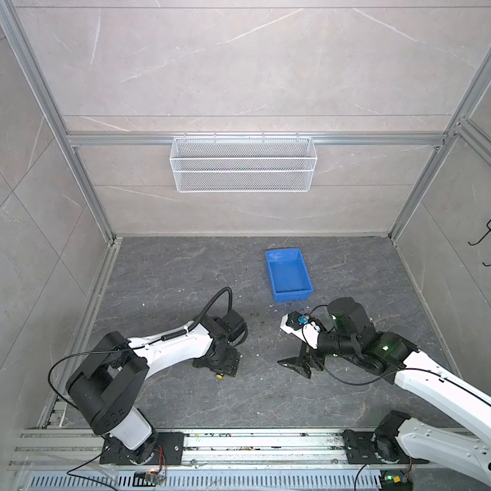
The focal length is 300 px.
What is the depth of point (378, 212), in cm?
119.4
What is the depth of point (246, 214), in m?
1.187
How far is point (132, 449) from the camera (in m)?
0.620
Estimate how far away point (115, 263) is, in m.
1.153
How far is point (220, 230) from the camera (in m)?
1.261
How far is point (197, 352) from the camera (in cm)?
60.2
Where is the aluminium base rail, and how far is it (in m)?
(186, 458), 0.737 m
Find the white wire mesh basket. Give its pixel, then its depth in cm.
(287, 166), 90.5 cm
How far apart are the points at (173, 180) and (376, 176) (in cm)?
71.2
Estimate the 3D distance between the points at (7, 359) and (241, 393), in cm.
59.9
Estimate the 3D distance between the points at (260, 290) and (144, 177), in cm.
57.8
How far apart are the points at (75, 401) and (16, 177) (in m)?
0.603
